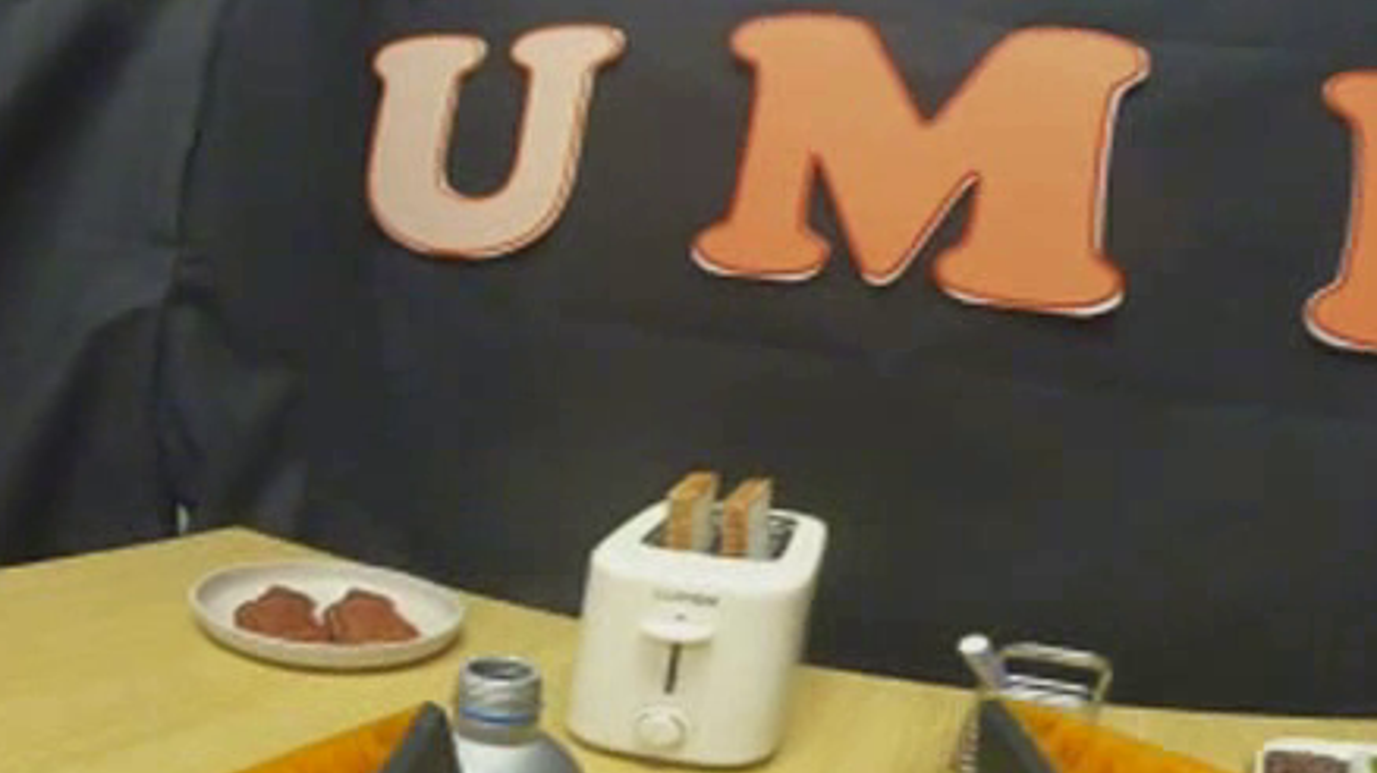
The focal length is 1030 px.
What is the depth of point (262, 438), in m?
1.098
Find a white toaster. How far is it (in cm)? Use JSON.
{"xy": [696, 617], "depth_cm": 58.4}
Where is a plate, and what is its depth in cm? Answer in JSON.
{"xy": [319, 579], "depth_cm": 85.1}
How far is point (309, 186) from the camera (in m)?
1.102
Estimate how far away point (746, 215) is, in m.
0.911
